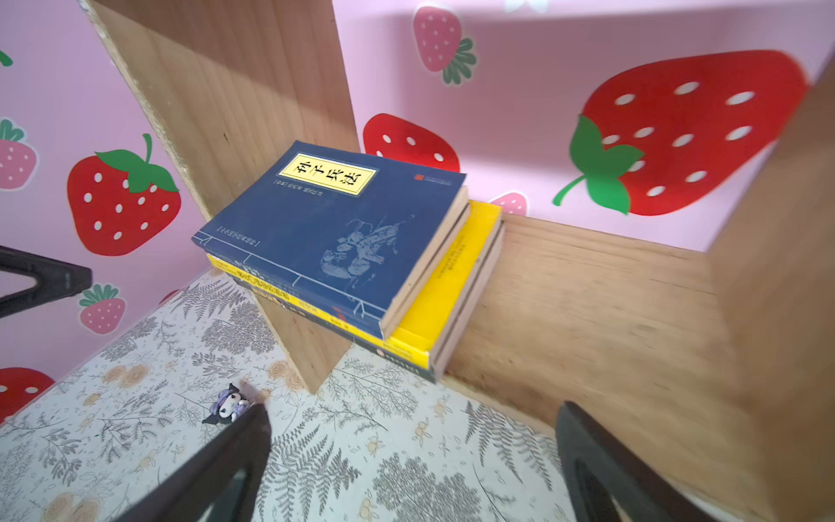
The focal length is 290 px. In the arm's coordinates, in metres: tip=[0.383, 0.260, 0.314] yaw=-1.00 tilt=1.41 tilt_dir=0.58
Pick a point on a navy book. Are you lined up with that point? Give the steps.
Navy book: pixel (334, 226)
Going straight down, the gripper lands: below the image
Gap right in the image ≈ -0.056 m
Gap up in the image ≈ 0.138 m
Image right, in the arm's axes = (cos(yaw), sin(yaw)) = (cos(-1.00), sin(-1.00)) = (0.540, -0.841)
Image up, in the arm's axes = (-sin(yaw), cos(yaw)) = (0.841, 0.540)
Move = gap right × image right + gap up × image up = -0.056 × (0.540, -0.841) + 0.138 × (0.841, 0.540) = (0.086, 0.122) m
Goal = tip + move = (0.383, 0.260) + (0.086, 0.122) = (0.469, 0.382) m
Length of the move = √(0.086² + 0.122²) = 0.149 m
Lined up (within 0.02 m)? 0.149 ≥ 0.02, so no
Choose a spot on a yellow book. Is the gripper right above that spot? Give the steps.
Yellow book: pixel (455, 279)
Going straight down, the gripper lands: below the image
Gap right in the image ≈ 0.028 m
Gap up in the image ≈ 0.102 m
Image right, in the arm's axes = (cos(yaw), sin(yaw)) = (cos(-1.00), sin(-1.00)) = (0.540, -0.841)
Image up, in the arm's axes = (-sin(yaw), cos(yaw)) = (0.841, 0.540)
Move = gap right × image right + gap up × image up = 0.028 × (0.540, -0.841) + 0.102 × (0.841, 0.540) = (0.101, 0.032) m
Goal = tip + move = (0.383, 0.260) + (0.101, 0.032) = (0.484, 0.292) m
Length of the move = √(0.101² + 0.032²) = 0.106 m
Lined up (within 0.02 m)? 0.106 ≥ 0.02, so no
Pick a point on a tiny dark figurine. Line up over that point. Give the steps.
Tiny dark figurine: pixel (228, 405)
Going straight down, the gripper lands: below the image
Gap right in the image ≈ -0.261 m
Gap up in the image ≈ 0.162 m
Image right, in the arm's axes = (cos(yaw), sin(yaw)) = (cos(-1.00), sin(-1.00)) = (0.540, -0.841)
Image up, in the arm's axes = (-sin(yaw), cos(yaw)) = (0.841, 0.540)
Move = gap right × image right + gap up × image up = -0.261 × (0.540, -0.841) + 0.162 × (0.841, 0.540) = (-0.005, 0.307) m
Goal = tip + move = (0.383, 0.260) + (-0.005, 0.307) = (0.378, 0.567) m
Length of the move = √((-0.005)² + 0.307²) = 0.307 m
Lined up before moving (within 0.02 m)? 0.307 ≥ 0.02, so no
